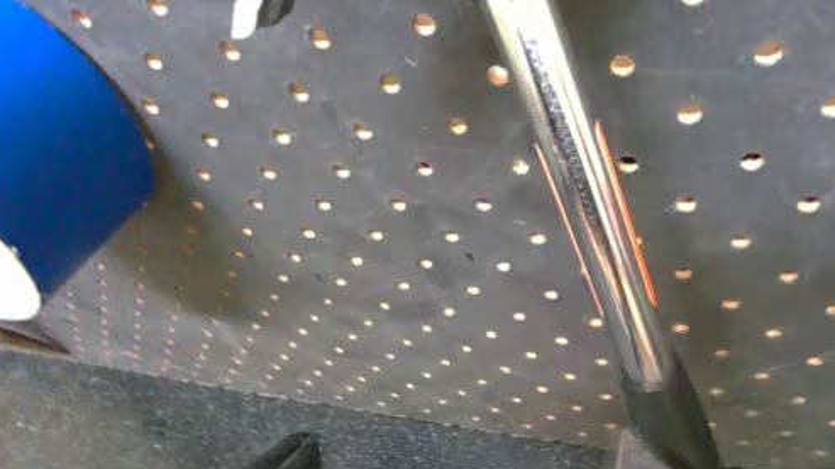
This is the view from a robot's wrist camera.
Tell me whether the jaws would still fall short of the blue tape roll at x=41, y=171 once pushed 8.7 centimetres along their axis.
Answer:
no
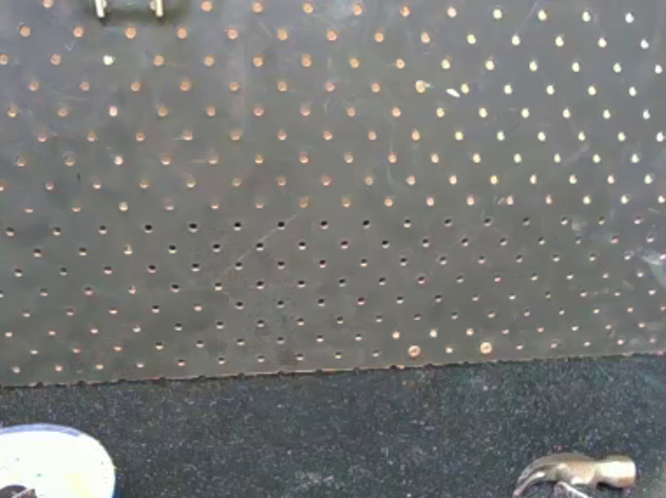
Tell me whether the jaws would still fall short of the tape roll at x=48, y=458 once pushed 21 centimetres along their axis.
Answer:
no
